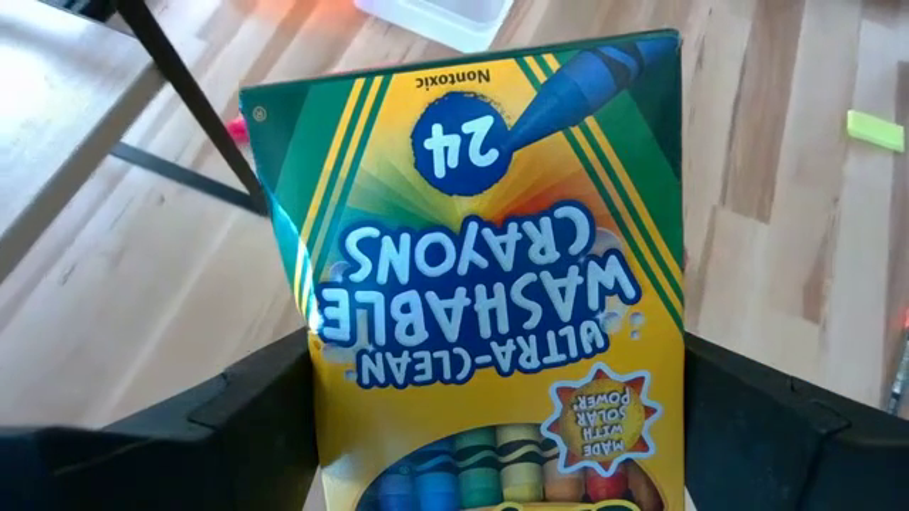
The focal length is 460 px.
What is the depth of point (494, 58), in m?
0.072
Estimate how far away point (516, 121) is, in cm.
7.4
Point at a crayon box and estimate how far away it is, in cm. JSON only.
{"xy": [472, 175], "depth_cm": 7.5}
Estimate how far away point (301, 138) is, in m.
0.074
